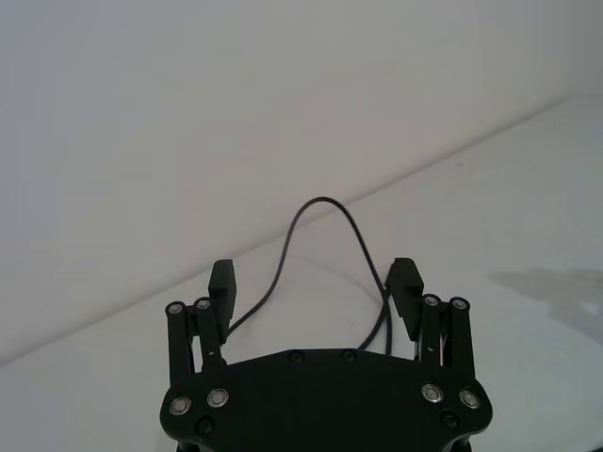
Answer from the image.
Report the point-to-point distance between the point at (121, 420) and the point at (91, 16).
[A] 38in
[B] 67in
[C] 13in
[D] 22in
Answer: [C]
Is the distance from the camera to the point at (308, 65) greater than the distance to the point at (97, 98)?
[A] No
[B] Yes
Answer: [B]
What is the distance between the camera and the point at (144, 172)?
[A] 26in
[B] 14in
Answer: [B]
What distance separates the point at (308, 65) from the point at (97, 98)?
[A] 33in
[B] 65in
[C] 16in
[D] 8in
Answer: [D]
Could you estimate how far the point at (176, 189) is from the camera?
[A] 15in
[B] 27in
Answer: [A]
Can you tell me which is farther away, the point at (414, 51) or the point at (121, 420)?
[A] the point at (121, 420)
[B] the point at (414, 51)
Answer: [B]
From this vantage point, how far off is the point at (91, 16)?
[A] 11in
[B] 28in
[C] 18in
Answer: [A]
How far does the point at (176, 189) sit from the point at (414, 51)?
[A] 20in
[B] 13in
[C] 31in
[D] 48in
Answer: [B]
